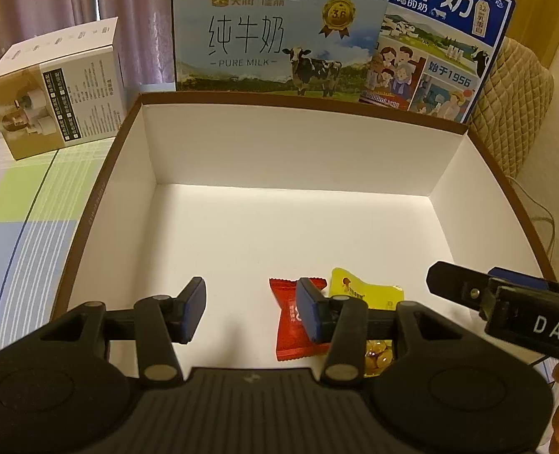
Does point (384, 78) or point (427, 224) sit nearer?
point (427, 224)

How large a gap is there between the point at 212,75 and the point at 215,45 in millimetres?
40

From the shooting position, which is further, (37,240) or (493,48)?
(493,48)

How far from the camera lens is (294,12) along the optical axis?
11.96 inches

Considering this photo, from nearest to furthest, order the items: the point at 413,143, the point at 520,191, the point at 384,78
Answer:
the point at 413,143, the point at 384,78, the point at 520,191

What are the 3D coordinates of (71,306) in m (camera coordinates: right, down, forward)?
(-0.108, 0.044, 0.134)

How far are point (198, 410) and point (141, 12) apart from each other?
1365 millimetres

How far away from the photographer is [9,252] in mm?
241

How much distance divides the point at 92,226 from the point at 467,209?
1.147ft

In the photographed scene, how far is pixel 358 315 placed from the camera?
0.301 feet

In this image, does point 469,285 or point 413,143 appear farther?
point 413,143

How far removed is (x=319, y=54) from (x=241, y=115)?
7.22 inches

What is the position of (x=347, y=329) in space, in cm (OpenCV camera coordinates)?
(1.9, 2.9, 8.3)

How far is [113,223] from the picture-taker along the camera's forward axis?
0.20 meters

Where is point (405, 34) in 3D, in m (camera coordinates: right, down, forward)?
(0.200, -0.289, 0.382)

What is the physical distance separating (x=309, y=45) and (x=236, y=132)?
0.580 feet

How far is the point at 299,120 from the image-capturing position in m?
0.27

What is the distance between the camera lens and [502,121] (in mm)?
594

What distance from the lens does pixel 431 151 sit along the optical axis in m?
0.31

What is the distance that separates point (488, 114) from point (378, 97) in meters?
0.32

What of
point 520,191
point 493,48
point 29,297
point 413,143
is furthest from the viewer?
point 520,191

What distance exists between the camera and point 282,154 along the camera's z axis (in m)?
0.30

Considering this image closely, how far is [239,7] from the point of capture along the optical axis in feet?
0.93
